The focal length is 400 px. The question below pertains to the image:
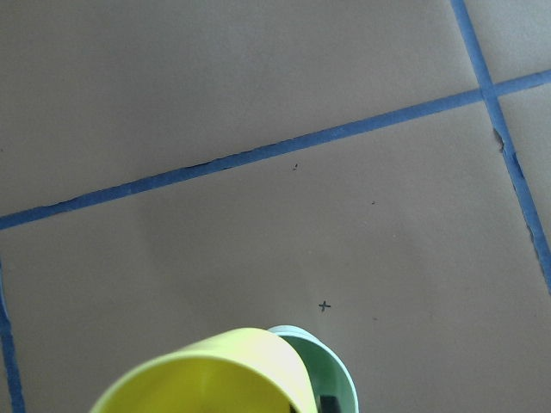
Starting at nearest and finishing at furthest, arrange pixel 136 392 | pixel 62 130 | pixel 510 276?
1. pixel 136 392
2. pixel 510 276
3. pixel 62 130

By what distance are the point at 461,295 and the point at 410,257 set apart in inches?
1.77

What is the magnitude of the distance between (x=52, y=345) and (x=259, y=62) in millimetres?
265

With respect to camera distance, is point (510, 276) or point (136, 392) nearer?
point (136, 392)

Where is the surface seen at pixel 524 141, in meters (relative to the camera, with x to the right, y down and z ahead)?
(0.188, -0.048, 0.301)

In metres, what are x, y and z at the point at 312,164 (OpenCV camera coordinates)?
(0.028, -0.031, 0.303)

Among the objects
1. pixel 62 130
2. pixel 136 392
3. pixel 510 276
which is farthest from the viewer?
pixel 62 130

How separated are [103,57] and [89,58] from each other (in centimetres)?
1.1

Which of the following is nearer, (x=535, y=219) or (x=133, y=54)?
(x=535, y=219)

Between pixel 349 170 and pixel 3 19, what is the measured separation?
0.31 metres

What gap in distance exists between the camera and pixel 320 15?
0.32 m

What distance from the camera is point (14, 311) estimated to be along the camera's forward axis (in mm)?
298

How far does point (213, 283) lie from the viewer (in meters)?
0.30

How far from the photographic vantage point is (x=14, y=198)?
0.31m

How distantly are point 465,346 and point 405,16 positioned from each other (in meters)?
0.26

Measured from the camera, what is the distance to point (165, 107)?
31.2 cm

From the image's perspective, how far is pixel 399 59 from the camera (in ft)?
1.02

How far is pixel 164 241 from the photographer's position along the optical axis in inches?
11.81

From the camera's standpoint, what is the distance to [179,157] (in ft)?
1.01

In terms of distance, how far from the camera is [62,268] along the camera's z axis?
0.984 ft

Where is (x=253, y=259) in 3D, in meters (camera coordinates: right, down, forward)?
(-0.017, 0.040, 0.297)

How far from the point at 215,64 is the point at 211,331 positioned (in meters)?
0.20

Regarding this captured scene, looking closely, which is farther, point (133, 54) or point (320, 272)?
point (133, 54)
